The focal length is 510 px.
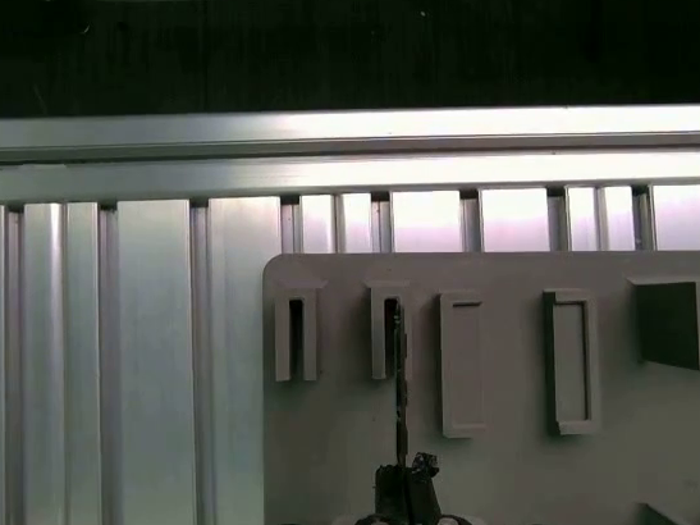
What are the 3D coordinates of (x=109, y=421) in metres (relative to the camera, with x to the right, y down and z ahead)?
(-0.102, 0.067, 0.216)

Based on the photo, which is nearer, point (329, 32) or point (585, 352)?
point (585, 352)

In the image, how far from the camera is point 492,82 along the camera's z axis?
3.457 ft

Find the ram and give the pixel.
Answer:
(399, 397)

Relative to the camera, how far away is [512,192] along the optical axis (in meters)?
0.223

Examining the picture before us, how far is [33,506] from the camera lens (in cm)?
21.3

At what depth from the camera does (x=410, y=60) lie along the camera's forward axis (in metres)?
1.056

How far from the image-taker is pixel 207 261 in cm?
22.1

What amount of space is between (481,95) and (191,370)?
984mm

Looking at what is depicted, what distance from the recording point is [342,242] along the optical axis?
0.220m

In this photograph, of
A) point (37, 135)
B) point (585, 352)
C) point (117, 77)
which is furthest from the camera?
point (117, 77)

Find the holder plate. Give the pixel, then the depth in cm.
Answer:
[499, 474], 20.7 cm

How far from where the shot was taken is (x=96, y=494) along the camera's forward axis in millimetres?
213

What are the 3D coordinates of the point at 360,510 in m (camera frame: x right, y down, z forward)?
(0.004, 0.103, 0.207)

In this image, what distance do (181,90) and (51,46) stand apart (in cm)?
28.2

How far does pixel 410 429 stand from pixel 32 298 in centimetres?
16.9

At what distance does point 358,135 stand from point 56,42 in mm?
1109

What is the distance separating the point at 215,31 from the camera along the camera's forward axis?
106.1 cm

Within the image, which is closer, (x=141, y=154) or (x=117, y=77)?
(x=141, y=154)
